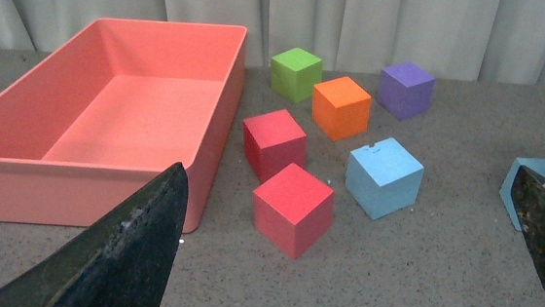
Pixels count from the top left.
If someone named the wrong side of the pink cube at (293,204) for the purple cube at (405,86) from the camera's view, which side would the error say: left or right? Answer: left
If the pink cube at (293,204) and the purple cube at (405,86) were swept leftward together in the camera's view, which of the purple cube at (405,86) or the pink cube at (293,204) would be at the back, liable to be bumped from behind? Answer: the purple cube
If a background remover erased everything farther away than the nearer of the purple cube at (405,86) and the pink cube at (293,204), would the purple cube at (405,86) survive? Answer: no
Which half of the picture would contain the marked blue block at (383,173), left or right, after a flip that keeps the left and right edges where they are? Answer: right
